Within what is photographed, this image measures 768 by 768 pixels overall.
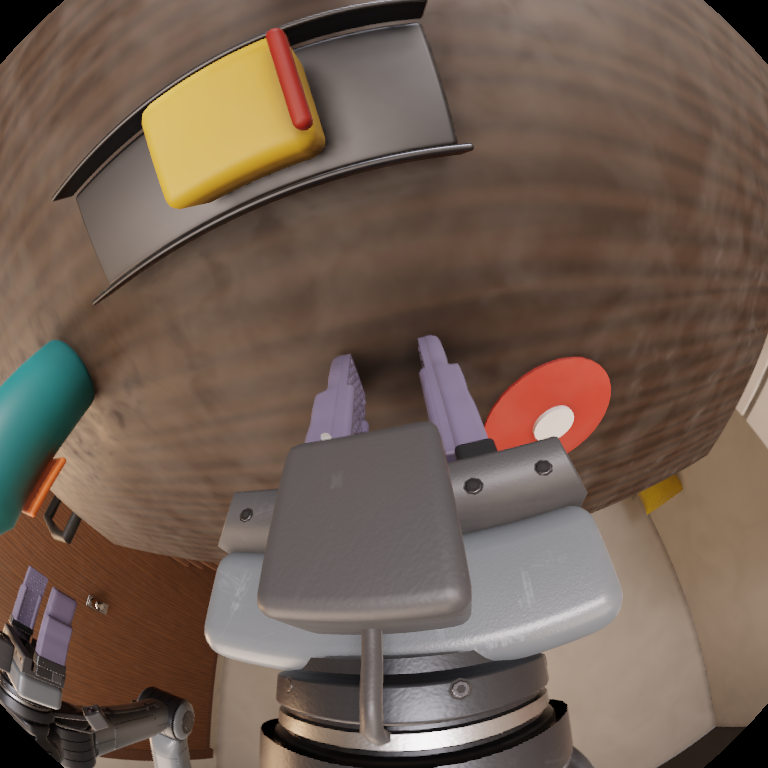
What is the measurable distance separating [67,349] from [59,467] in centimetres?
8.6

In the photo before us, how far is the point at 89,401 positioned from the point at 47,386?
47mm

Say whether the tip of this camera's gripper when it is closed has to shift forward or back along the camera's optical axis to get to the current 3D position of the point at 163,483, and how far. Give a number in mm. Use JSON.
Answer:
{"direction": "forward", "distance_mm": 76}

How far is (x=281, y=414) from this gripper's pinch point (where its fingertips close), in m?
0.075

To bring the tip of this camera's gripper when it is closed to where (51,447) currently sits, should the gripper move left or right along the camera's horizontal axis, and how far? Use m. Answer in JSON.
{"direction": "left", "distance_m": 0.228}

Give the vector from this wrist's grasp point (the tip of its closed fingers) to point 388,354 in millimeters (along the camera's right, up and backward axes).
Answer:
(-1, 7, 2)

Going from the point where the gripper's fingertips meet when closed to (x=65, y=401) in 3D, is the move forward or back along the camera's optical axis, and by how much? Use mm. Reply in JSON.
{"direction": "back", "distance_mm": 34}

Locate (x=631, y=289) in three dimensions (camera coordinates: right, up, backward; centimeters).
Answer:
(14.8, 5.6, -13.1)

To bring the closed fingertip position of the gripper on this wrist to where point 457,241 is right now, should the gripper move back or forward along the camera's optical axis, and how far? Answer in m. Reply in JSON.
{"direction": "back", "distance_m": 0.037}

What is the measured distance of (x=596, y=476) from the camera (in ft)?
0.815

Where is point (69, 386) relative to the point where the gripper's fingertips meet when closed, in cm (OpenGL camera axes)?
(-22.4, -1.0, 3.0)

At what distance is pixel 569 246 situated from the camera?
12.0 centimetres

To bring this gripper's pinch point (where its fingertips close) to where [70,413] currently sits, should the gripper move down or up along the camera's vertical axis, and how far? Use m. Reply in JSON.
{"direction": "down", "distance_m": 0.029}

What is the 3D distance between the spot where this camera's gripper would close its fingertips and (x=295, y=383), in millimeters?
54

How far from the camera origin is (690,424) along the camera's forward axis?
217 mm

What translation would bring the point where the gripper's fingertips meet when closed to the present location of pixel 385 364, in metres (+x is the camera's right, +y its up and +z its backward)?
(-0.002, 0.002, -0.002)

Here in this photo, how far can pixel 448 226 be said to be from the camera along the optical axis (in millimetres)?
117

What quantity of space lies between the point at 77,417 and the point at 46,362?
4.9 centimetres

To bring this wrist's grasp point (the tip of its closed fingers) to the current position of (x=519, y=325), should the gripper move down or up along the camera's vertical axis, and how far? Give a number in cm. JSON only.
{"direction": "up", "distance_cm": 2.3}

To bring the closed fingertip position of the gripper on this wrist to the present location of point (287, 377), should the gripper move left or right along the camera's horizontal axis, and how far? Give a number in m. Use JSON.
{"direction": "left", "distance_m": 0.057}
